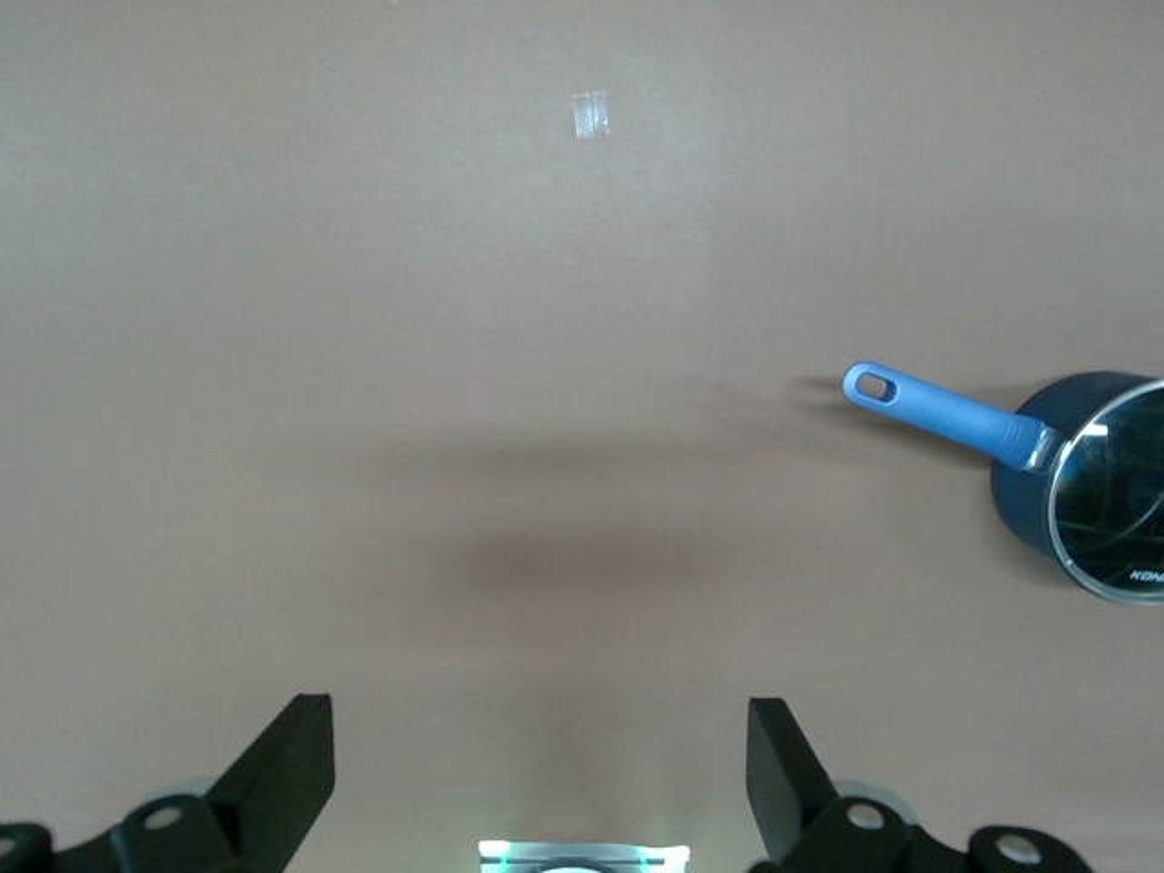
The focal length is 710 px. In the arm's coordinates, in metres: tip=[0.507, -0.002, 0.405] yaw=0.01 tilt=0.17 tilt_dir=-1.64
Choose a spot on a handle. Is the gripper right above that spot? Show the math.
Handle: at (1012, 437)
Going straight down, the gripper lands at: (580, 390)
Gap right in the picture ≈ 0.302 m
Gap up in the picture ≈ -0.023 m
Picture right, in the arm's axes = (cos(yaw), sin(yaw)) = (cos(0.01), sin(0.01)) = (1.000, 0.010)
Picture up, in the arm's axes = (-sin(yaw), cos(yaw)) = (-0.010, 1.000)
Move = gap right × picture right + gap up × picture up = 0.302 × (1.000, 0.010) + (-0.023) × (-0.010, 1.000) = (0.302, -0.020) m
New position = tip + move = (0.507, -0.002) + (0.302, -0.020) = (0.809, -0.022) m
Length of the move = √(0.302² + (-0.020)²) = 0.303 m
Lined up (within 0.02 m)? 0.303 ≥ 0.02, so no
